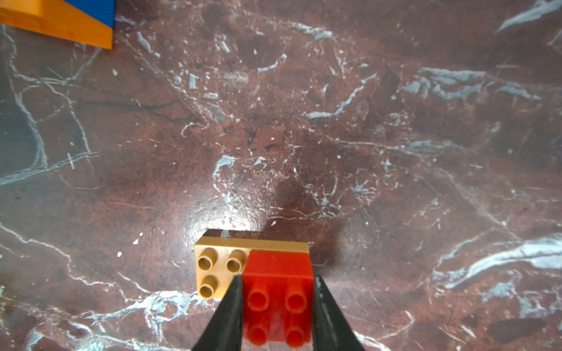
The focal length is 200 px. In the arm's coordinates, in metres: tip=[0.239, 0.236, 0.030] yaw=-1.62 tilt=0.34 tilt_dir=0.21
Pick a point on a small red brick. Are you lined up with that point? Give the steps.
Small red brick: pixel (278, 292)
Where the gripper would land: (277, 284)
Gap right in the image ≈ 0.002 m
Gap up in the image ≈ 0.003 m
Image right, in the arm's axes = (cos(yaw), sin(yaw)) = (cos(-1.62), sin(-1.62)) = (-0.049, -0.999)
Image up, in the arm's axes = (-sin(yaw), cos(yaw)) = (0.999, -0.049)
Move = gap right · image right + gap up · image up = 0.002 · (-0.049, -0.999) + 0.003 · (0.999, -0.049) = (0.003, -0.002) m
Target = tip + move = (0.239, 0.236) + (0.003, -0.002) = (0.242, 0.234) m
Distance to move = √(0.003² + (-0.002)²) = 0.004 m
Lined up (within 0.02 m)? 0.004 < 0.02, so yes
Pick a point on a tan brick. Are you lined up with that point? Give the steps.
Tan brick: pixel (212, 267)
Where the gripper would land: (277, 284)
Gap right in the image ≈ -0.037 m
Gap up in the image ≈ -0.001 m
Image right, in the arm's axes = (cos(yaw), sin(yaw)) = (cos(-1.62), sin(-1.62)) = (-0.049, -0.999)
Image up, in the arm's axes = (-sin(yaw), cos(yaw)) = (0.999, -0.049)
Move = gap right · image right + gap up · image up = -0.037 · (-0.049, -0.999) + (-0.001) · (0.999, -0.049) = (0.001, 0.037) m
Target = tip + move = (0.239, 0.236) + (0.001, 0.037) = (0.240, 0.273) m
Distance to move = √(0.001² + 0.037²) = 0.037 m
Lined up (within 0.02 m)? 0.037 ≥ 0.02, so no
